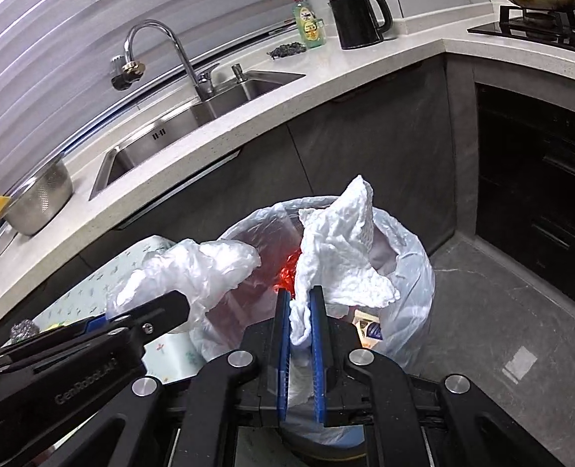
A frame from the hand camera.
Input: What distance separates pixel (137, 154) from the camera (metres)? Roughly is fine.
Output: 0.91
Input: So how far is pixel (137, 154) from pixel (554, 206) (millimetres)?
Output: 1272
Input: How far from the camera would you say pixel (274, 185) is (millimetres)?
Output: 651
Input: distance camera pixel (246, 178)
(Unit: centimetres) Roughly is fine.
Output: 61
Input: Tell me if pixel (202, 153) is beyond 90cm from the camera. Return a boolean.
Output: False
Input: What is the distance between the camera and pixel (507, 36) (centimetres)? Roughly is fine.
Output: 52
